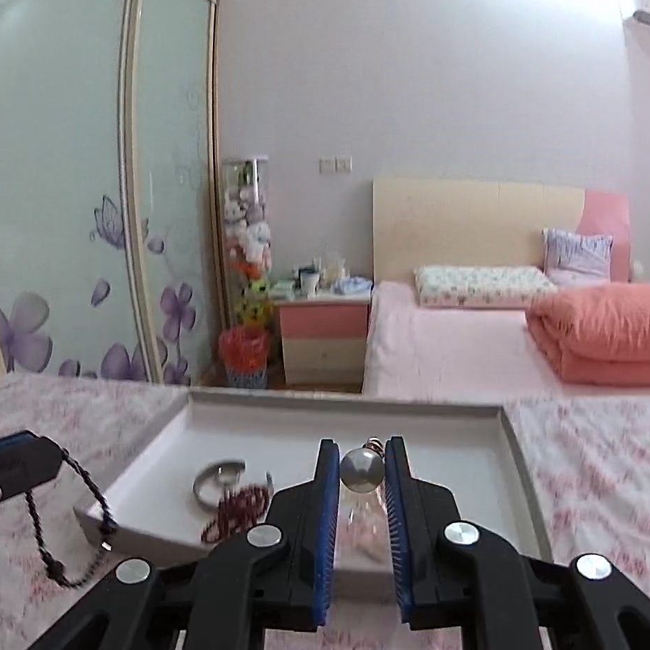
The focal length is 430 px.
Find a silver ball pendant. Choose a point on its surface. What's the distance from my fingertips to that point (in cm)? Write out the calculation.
Where the fingertips would meet: at (366, 463), depth ≈ 12.9 cm
Silver ball pendant: at (361, 472), depth ≈ 11.6 cm
Forward = object depth - fingertip depth = 11.6 - 12.9 = -1.3 cm
Right of the fingertips ≈ -0.1 cm
Down from the fingertips ≈ -0.1 cm
Straight-line distance = √(forward² + right² + down²) = √((-1.3)² + (-0.1)² + (-0.1)²) = 1.3 cm
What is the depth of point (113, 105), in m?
1.23
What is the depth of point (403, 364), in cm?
133.1
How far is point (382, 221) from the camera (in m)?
2.18
